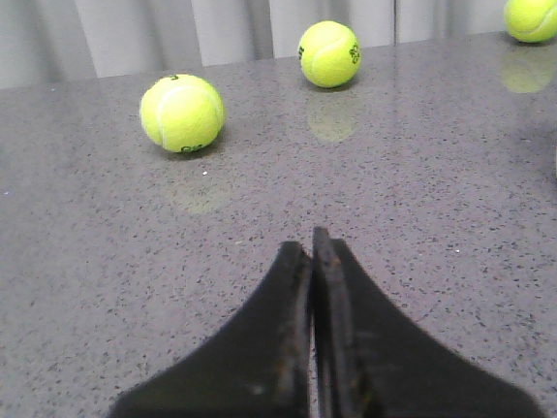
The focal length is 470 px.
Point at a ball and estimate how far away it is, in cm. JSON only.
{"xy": [181, 108], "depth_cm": 39.7}
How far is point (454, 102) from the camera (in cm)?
46.8
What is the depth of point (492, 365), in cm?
21.9
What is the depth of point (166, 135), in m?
0.402
